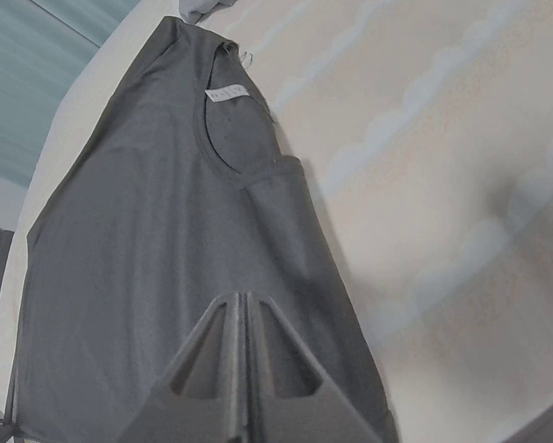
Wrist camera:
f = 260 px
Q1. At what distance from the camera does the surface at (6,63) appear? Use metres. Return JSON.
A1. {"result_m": 0.906}

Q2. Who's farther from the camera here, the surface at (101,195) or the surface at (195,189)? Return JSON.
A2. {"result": "surface at (101,195)"}

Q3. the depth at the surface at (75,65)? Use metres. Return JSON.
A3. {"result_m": 1.127}

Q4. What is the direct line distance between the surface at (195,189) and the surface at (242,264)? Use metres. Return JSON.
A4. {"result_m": 0.076}

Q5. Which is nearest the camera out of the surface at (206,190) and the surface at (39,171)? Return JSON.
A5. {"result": "surface at (206,190)"}

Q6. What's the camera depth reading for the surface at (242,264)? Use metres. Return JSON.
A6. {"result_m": 0.158}

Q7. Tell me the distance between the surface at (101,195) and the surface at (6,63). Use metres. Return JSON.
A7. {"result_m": 1.796}

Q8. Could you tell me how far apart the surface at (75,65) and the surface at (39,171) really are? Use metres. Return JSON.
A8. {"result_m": 0.954}

